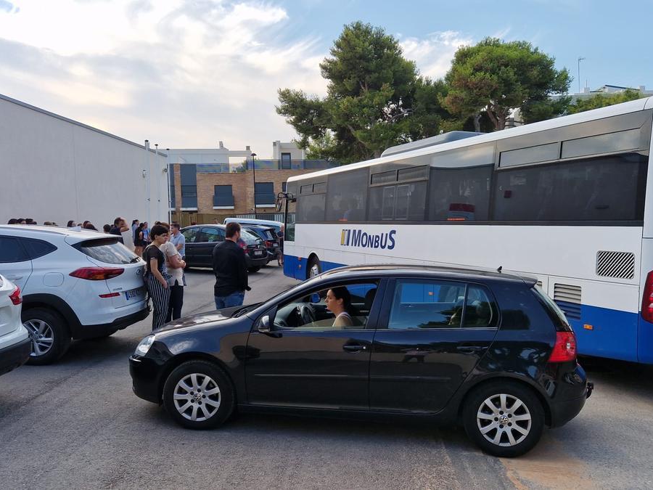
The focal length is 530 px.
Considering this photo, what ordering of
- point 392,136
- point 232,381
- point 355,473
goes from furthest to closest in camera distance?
point 392,136 → point 232,381 → point 355,473

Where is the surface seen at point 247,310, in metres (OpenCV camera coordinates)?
(-0.74, 0.61, 5.01)

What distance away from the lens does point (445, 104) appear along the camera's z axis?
2494 cm

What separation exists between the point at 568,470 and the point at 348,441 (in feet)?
5.63

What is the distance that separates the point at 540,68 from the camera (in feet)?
79.5

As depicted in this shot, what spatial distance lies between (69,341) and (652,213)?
6915 mm

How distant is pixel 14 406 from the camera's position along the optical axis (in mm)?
5278

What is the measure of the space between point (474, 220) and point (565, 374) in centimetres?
386

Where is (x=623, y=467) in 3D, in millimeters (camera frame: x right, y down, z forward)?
(2279, 1702, 4018)

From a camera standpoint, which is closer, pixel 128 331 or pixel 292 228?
pixel 128 331

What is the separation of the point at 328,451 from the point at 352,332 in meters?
0.96

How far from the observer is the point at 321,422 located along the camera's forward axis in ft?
16.0

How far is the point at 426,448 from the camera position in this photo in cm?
432

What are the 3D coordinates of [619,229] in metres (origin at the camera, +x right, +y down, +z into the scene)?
(3.15, -0.17, 5.63)

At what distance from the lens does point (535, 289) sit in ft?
14.4

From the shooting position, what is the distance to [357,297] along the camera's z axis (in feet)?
15.6

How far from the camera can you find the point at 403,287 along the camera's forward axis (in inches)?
178

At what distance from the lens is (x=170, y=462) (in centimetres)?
404

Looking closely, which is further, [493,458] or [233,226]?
[233,226]

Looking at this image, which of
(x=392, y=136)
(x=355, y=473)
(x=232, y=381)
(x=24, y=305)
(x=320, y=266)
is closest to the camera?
(x=355, y=473)

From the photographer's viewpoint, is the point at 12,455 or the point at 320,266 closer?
the point at 12,455

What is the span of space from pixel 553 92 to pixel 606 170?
21337mm

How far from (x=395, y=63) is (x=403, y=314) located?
2638 centimetres
